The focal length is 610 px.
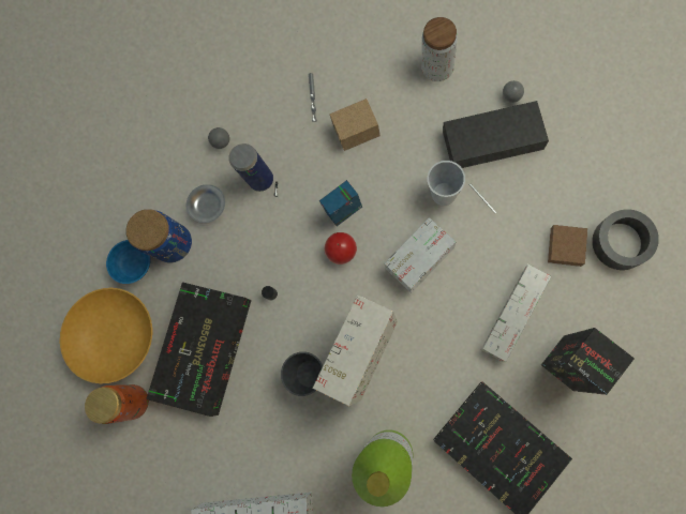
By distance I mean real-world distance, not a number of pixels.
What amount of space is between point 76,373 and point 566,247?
0.951 meters

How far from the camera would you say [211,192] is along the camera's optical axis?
4.093 ft

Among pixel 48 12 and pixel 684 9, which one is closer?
pixel 684 9

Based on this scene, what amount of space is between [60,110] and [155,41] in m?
0.251

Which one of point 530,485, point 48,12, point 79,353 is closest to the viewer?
point 530,485

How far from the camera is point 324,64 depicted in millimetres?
1279

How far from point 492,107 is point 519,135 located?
0.338 ft

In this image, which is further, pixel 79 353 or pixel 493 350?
pixel 79 353

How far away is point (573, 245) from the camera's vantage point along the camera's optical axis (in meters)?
1.115

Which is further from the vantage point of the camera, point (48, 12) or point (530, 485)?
point (48, 12)

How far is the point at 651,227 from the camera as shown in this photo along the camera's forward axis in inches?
42.69

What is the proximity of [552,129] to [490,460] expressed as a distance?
65.3cm

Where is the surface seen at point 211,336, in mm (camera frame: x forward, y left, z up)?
(1151, 245, -149)

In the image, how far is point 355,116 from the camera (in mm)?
1186

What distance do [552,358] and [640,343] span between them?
189mm

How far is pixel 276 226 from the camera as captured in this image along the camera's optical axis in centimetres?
122.4

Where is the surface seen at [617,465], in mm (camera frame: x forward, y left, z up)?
(1060, -494, -375)

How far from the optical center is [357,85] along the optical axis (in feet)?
4.138

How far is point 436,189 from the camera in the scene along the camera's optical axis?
1194 mm

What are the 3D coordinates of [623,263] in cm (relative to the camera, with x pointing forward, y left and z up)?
(107.9, -51.3, -1.3)

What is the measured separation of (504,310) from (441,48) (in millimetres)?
499

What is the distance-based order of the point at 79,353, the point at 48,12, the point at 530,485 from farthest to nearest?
the point at 48,12 → the point at 79,353 → the point at 530,485

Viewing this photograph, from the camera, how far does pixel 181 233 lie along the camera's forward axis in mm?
1183
